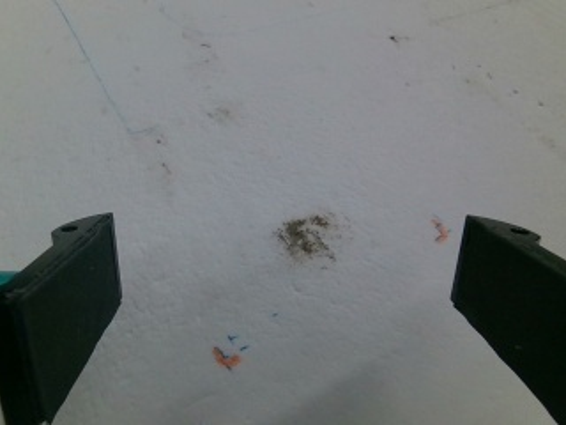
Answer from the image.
Depth-wise, which is further back, the point at (285, 321) or the point at (158, 146)?
=> the point at (158, 146)
What distance is the point at (467, 310) from the camera at (inches)?
=> about 3.8 inches
distance from the point at (292, 91) to the point at (372, 91) (inches)?
=> about 1.7 inches
